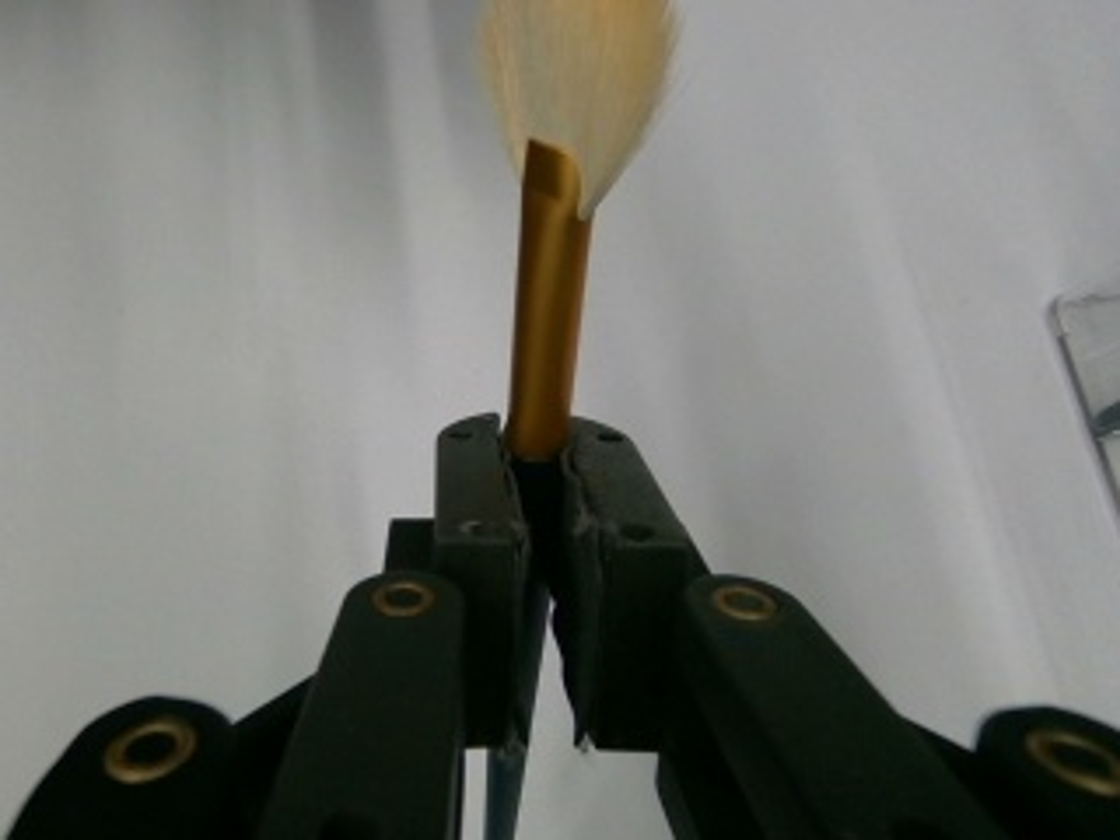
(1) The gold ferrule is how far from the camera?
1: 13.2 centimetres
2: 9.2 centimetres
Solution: 2
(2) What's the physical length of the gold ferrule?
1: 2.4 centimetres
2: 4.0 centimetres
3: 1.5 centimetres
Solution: 2
